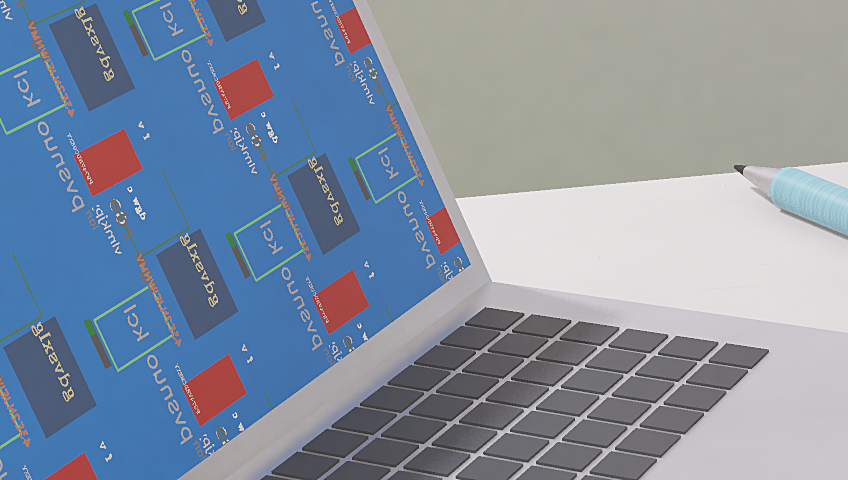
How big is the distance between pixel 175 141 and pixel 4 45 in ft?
0.252

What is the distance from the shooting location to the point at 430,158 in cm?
100.9

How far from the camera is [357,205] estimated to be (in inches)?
37.96

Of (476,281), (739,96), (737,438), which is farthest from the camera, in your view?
(739,96)

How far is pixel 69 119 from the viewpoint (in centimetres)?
85.6

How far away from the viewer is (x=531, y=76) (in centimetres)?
355.4

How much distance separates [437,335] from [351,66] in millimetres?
103

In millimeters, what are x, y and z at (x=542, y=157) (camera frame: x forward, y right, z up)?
(3589, 157, 109)

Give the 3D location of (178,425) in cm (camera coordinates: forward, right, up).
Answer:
(85.7, -7.8, -5.9)

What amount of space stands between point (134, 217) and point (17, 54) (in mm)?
65

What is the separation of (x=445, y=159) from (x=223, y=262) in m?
2.755

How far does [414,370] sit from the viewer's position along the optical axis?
0.940 meters

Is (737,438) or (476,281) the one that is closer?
(737,438)

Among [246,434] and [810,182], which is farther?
[810,182]

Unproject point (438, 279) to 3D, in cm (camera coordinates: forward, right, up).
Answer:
(99.1, 0.5, -1.4)

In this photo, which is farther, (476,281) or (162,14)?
(476,281)

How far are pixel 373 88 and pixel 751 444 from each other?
0.212 meters

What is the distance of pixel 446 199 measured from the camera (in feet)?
3.314

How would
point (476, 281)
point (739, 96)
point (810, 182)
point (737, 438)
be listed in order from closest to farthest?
point (737, 438), point (476, 281), point (810, 182), point (739, 96)

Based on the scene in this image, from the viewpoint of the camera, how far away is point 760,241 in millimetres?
1073

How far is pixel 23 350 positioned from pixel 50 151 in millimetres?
69

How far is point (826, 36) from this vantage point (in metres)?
3.376

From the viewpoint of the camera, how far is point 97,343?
2.749 ft
